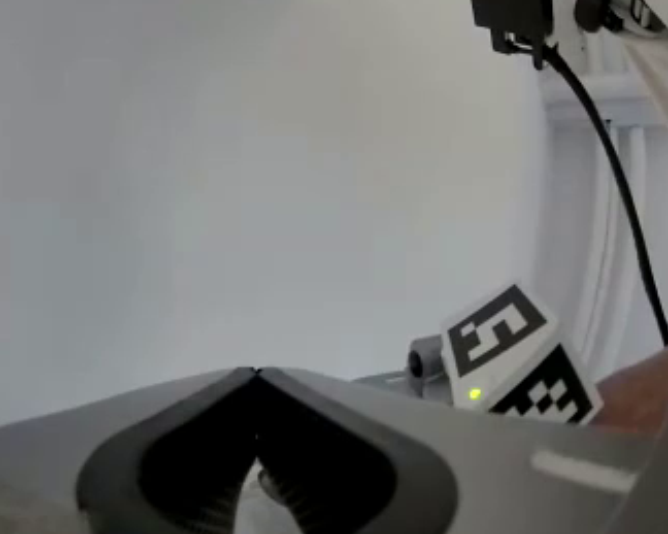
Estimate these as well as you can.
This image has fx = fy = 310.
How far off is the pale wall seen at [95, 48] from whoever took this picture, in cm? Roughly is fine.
The range from the camera to the pale wall seen at [95, 48] is 18cm.

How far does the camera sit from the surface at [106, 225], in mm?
From the viewpoint of this photo, the surface at [106, 225] is 238mm away.

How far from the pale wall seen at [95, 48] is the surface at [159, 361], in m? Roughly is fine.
The 3D distance between the surface at [159, 361] and the pale wall seen at [95, 48] comes to 0.34m.

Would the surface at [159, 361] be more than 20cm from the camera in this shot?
yes

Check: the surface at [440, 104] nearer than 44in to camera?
yes

